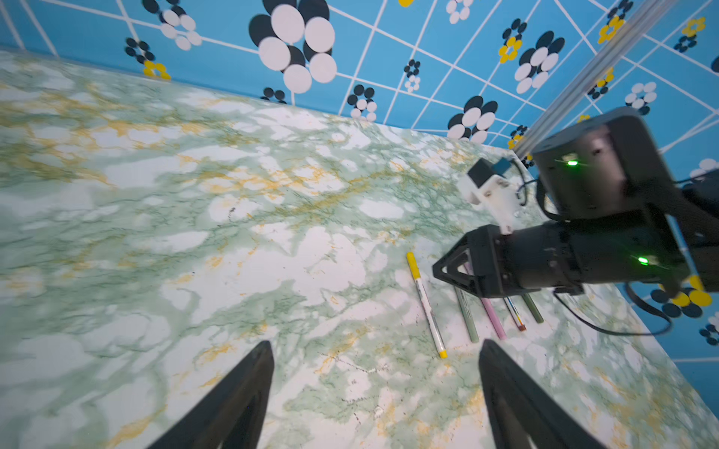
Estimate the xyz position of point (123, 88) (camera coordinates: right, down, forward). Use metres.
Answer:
(-0.385, -0.178, 0.389)

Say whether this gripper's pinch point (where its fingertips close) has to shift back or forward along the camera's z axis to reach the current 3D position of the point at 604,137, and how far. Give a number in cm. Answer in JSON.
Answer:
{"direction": "forward", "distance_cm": 7.8}

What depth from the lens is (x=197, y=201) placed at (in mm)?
327

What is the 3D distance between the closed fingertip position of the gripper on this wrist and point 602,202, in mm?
201

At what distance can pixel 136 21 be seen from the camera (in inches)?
15.38

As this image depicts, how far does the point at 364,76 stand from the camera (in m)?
0.553

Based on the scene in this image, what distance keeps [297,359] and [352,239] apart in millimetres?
165

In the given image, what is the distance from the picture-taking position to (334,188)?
0.430 meters

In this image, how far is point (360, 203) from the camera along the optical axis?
0.430 meters

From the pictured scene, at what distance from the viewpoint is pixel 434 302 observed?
369mm

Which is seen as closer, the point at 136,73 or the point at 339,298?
the point at 339,298

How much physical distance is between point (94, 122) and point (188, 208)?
18.1 centimetres

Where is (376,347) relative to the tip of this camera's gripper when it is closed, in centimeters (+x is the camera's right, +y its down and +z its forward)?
(0.6, 10.3, 20.7)

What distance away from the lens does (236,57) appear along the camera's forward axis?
461mm

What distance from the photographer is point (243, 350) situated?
0.831ft

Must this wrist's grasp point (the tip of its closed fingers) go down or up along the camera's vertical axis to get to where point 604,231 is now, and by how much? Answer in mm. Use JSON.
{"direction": "up", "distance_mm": 35}

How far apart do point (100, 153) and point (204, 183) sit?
12.2 cm

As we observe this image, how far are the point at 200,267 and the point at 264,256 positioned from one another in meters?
0.068

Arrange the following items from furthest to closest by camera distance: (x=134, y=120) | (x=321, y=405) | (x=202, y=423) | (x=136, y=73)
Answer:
(x=136, y=73), (x=134, y=120), (x=321, y=405), (x=202, y=423)

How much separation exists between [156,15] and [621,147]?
605mm

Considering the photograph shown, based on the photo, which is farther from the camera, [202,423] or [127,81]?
[127,81]

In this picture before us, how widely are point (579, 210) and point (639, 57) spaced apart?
74.1cm

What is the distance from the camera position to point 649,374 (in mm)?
444

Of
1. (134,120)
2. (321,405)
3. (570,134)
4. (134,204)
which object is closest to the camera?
(570,134)

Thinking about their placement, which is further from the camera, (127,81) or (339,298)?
(127,81)

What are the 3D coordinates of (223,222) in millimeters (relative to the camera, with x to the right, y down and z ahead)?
(-191, 14, 323)

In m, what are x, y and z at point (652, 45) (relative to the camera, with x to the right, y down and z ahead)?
(0.671, -0.370, 0.598)
